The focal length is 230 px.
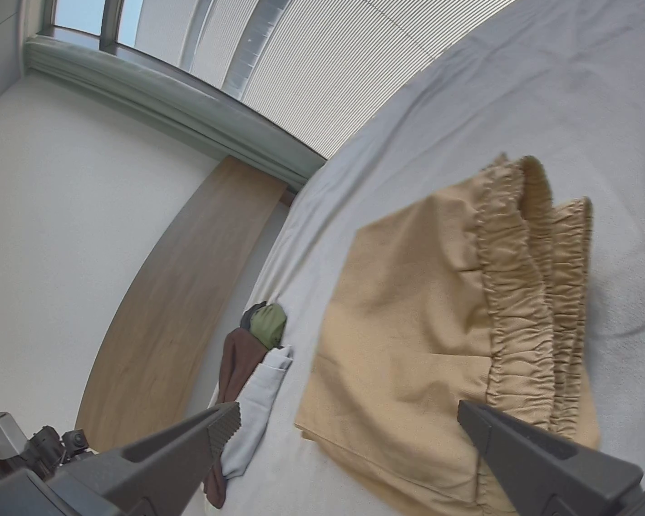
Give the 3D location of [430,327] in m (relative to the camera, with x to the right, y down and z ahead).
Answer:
(0.068, 0.043, 0.135)

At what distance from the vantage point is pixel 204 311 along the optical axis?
2.963 ft

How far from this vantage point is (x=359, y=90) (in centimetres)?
93.0

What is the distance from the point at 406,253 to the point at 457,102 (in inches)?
12.60

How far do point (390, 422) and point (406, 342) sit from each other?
5.6cm

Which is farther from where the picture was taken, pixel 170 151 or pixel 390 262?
pixel 170 151

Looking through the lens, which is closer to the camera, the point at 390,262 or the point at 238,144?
the point at 390,262

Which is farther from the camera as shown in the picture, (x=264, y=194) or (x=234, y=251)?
(x=264, y=194)

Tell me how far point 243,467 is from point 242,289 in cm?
77.4

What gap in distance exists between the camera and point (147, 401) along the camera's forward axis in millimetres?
656

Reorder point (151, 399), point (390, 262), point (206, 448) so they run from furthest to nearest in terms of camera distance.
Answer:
point (151, 399)
point (390, 262)
point (206, 448)

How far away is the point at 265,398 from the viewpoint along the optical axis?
0.345m

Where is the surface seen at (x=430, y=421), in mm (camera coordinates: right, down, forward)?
(55, 83, 95)

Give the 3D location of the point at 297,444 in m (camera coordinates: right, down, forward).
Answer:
(-0.036, 0.225, 0.235)

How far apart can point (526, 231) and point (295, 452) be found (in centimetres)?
31.8

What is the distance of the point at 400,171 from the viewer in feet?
1.189

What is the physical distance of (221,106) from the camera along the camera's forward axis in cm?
103.2

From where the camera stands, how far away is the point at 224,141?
116.3 centimetres

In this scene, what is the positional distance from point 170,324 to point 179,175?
79.1cm

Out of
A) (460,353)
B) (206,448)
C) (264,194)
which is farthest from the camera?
(264,194)

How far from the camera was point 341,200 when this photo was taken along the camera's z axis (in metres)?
0.533

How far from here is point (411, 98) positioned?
54.6 cm

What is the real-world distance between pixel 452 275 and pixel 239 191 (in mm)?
1253
